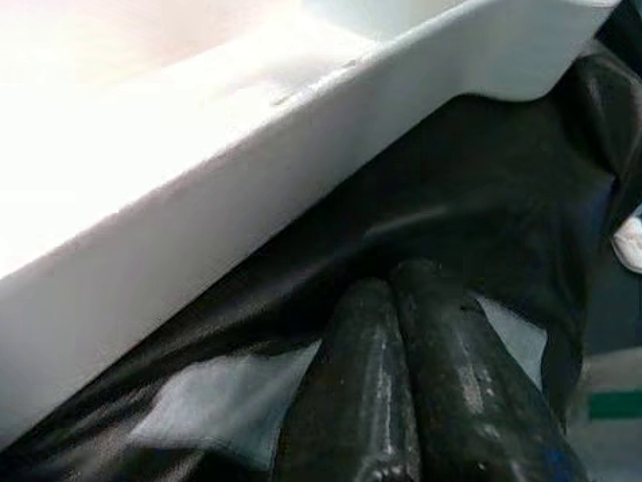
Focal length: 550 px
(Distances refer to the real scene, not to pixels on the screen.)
distance from the point at (448, 295) to the point at (8, 396) is roughly 6.0 centimetres
The estimated depth of the point at (166, 282) from the camera is 8.6 centimetres.
Checking the point at (286, 308) against the point at (236, 92), the farther from the camera turns out to be the point at (236, 92).
The point at (166, 282) lies at a distance from the point at (236, 92) of about 8.3 centimetres.
Measured from the camera, the point at (341, 96) is 8.7 centimetres away.
Straight-line distance, the point at (300, 276) to the point at (286, 308): 0.7 centimetres.
Seen from the camera, the point at (300, 276) lies at a depth of 10.4 centimetres.
As far as I can tell, the point at (448, 295) is 7.5 centimetres from the camera.
